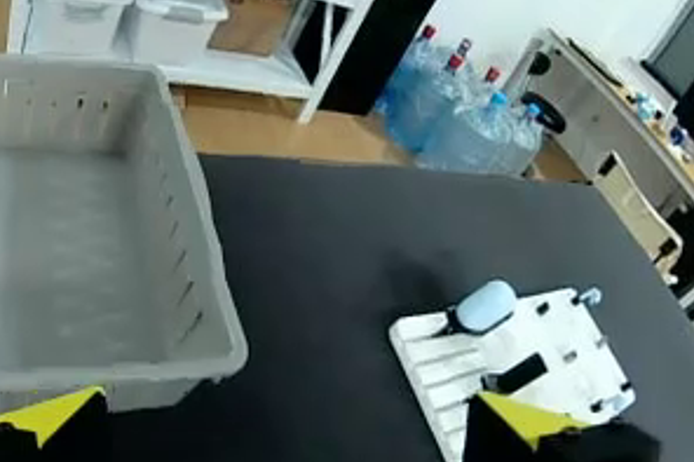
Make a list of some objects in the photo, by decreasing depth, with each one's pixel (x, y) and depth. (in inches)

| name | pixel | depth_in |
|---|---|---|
| large water bottle | [416, 113] | 79.1 |
| large water bottle | [418, 59] | 77.6 |
| white metal shelf | [280, 73] | 72.3 |
| large water bottle | [474, 139] | 70.0 |

